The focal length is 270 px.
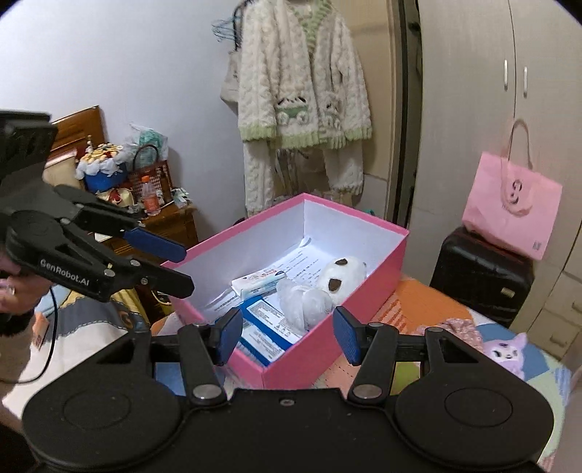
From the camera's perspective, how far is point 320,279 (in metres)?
0.380

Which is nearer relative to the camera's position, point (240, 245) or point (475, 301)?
point (240, 245)

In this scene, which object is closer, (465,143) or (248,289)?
(248,289)

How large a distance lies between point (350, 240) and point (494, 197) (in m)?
0.612

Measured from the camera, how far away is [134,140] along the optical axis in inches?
41.87

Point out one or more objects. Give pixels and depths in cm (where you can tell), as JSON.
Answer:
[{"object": "white mesh sponge", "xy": [303, 304]}, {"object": "blue-edged packet", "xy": [266, 327], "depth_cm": 34.8}, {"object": "pink bag", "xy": [513, 214], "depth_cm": 61.5}, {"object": "black suitcase", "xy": [479, 276], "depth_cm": 69.9}, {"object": "tissue pack", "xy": [258, 282], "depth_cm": 41.2}, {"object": "purple plush", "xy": [505, 351], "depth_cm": 25.1}]

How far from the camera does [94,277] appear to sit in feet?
0.413

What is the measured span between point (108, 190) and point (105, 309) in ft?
1.861

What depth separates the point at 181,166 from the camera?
137.5 centimetres

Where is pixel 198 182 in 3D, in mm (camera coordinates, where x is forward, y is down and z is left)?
(1482, -410, 508)

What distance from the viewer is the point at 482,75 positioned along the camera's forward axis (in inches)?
22.51

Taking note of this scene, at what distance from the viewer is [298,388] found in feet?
0.890

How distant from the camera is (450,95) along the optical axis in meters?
0.700

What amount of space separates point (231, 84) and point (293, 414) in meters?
1.533

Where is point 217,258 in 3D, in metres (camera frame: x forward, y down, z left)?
(0.390, 0.008, 0.101)

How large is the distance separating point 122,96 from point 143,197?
1.899ft

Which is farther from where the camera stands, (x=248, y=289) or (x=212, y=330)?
(x=248, y=289)

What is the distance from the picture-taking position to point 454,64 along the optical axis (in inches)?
24.57
